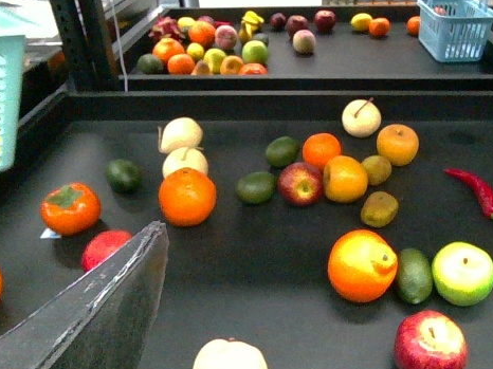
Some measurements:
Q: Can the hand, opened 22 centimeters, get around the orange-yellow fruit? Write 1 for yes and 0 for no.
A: 1
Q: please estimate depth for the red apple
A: 46.5 centimeters
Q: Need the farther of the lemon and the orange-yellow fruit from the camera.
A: the lemon
